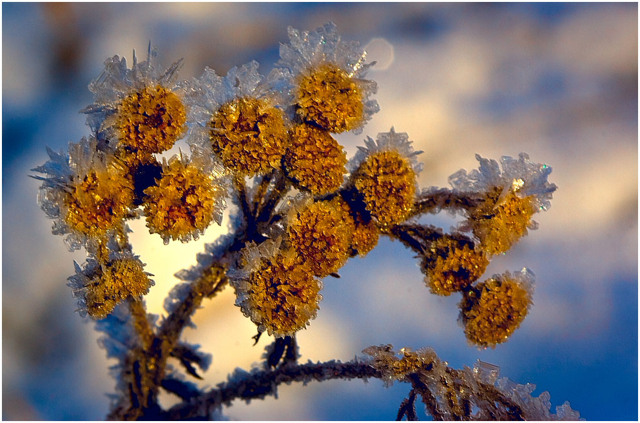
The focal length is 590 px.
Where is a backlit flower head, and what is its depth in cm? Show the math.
Location: (238, 120)
Edges: (205, 69), (272, 167)
Size in the image = sqrt((272 - 205)**2 + (167 - 69)**2) = 119 px
Physical size ~ 1.3 cm
Distance = focal length * physical size / size in the image = 590 * 1.3 / 119 = 6.4 cm
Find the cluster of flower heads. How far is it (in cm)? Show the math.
Location: (293, 158)
Edges: (49, 151), (529, 228)
Size in the image = sqrt((529 - 49)**2 + (228 - 151)**2) = 486 px
Physical size ~ 5.3 cm
Distance = focal length * physical size / size in the image = 590 * 5.3 / 486 = 6.4 cm
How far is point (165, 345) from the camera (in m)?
0.086
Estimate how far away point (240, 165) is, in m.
0.064
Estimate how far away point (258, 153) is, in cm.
6.3
